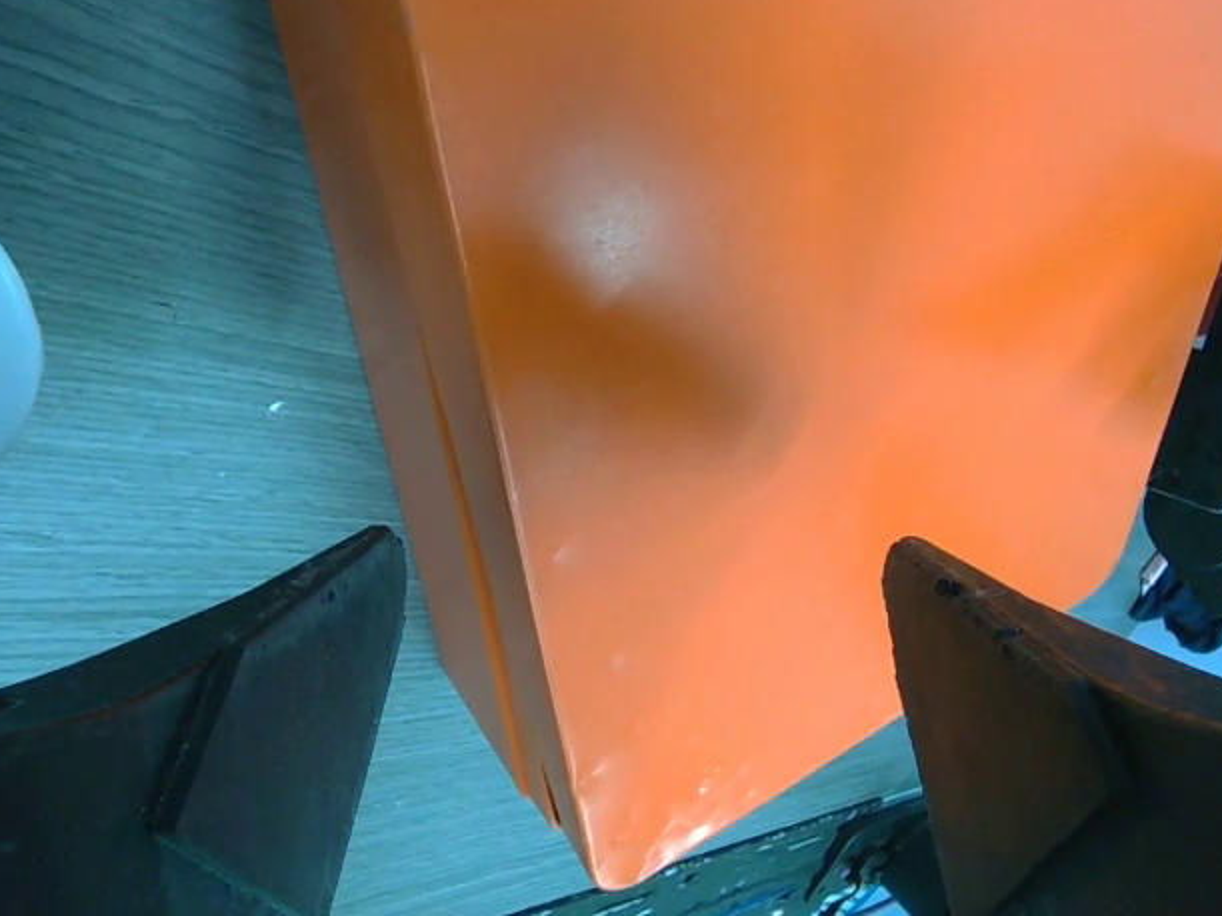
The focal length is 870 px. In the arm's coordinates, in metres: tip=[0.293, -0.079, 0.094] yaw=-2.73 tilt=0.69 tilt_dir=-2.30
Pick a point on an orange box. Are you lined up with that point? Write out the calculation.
Orange box: at (783, 211)
Going straight down, the gripper lands at: (632, 536)
Offset right in the picture ≈ 0.029 m
Offset up in the picture ≈ 0.053 m
Picture right, in the arm's axes = (cos(yaw), sin(yaw)) = (cos(-2.73), sin(-2.73)) = (-0.916, -0.400)
Picture up, in the arm's axes = (-sin(yaw), cos(yaw)) = (0.400, -0.916)
Move = offset right × picture right + offset up × picture up = 0.029 × (-0.916, -0.400) + 0.053 × (0.400, -0.916) = (-0.005, -0.060) m
Goal = tip + move = (0.293, -0.079) + (-0.005, -0.060) = (0.288, -0.139) m
Length of the move = √((-0.005)² + (-0.060)²) = 0.060 m
Lined up (within 0.02 m)? 0.060 ≥ 0.02, so no
